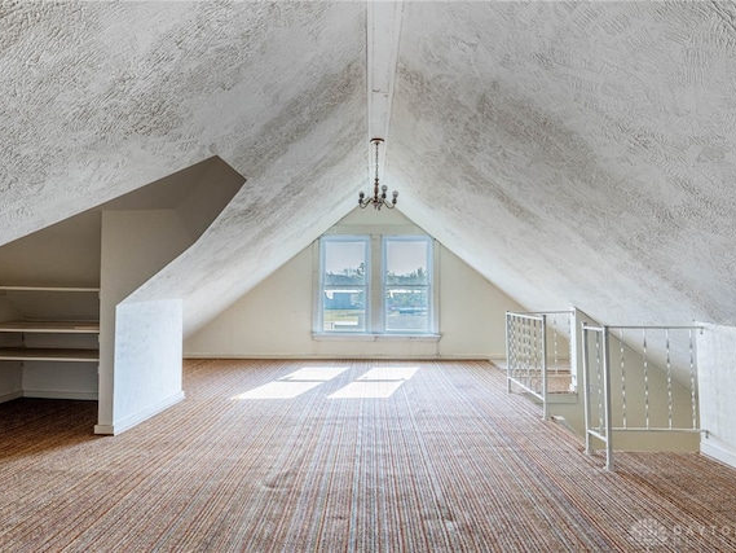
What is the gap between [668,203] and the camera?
1974mm

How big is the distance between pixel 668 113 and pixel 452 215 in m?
3.12

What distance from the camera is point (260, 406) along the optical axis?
4096 millimetres

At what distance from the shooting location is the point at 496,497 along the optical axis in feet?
7.37

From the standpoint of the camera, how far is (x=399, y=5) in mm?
1885

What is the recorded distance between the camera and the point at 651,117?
1.60 m

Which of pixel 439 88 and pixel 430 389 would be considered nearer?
pixel 439 88

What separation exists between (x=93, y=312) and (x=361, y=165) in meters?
2.94

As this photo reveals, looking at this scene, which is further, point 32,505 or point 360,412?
point 360,412

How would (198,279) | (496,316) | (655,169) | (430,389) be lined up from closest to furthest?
(655,169)
(198,279)
(430,389)
(496,316)

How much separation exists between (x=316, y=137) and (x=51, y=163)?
66.0 inches

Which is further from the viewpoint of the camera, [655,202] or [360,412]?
[360,412]

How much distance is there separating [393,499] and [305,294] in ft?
16.3

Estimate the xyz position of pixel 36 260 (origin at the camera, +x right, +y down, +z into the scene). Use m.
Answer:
(-2.89, -0.14, 3.81)

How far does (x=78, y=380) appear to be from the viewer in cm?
424

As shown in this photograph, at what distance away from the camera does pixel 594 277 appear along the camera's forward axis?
3509mm

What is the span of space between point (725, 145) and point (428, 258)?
5666 millimetres

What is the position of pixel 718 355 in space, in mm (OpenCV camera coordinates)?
(2200, 496, 2835)

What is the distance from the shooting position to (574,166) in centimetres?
222

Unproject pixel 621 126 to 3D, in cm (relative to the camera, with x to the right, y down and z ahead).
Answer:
(99, -59, 175)

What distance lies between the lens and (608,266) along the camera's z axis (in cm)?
309

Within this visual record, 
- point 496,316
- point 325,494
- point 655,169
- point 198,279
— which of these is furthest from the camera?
point 496,316

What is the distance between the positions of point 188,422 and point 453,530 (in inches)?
95.9
